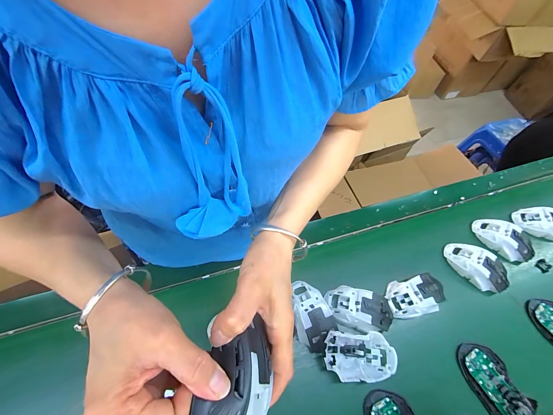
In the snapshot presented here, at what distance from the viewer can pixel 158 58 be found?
0.456 ft

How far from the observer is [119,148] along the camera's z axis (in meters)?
0.161

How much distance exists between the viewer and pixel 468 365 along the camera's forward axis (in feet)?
1.382

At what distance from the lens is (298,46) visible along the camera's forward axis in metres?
0.165

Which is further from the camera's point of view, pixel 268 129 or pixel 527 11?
pixel 527 11

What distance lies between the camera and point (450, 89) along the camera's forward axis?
1.908 meters

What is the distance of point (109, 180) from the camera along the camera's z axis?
174 mm

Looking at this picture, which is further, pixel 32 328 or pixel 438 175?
pixel 438 175

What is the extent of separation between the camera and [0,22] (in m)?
0.111

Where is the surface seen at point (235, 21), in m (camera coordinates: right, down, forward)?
(-0.024, -0.108, 0.145)

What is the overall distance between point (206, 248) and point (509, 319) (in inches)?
21.97

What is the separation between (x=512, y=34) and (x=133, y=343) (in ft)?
6.945

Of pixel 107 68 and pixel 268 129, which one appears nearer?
pixel 107 68

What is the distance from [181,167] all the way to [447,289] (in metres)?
0.523

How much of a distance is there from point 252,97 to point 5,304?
21.80 inches

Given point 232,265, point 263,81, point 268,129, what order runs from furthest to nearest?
1. point 232,265
2. point 268,129
3. point 263,81

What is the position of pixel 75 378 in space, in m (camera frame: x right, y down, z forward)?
(-0.303, 0.257, 0.385)

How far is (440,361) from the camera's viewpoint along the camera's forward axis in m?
0.424

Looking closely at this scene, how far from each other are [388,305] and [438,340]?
9.5cm

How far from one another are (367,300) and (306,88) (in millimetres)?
373

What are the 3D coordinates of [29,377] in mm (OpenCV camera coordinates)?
(-363, 249, 376)

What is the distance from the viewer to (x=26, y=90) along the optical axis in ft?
0.414

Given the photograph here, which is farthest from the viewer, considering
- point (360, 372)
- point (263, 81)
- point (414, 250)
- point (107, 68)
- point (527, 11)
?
point (527, 11)
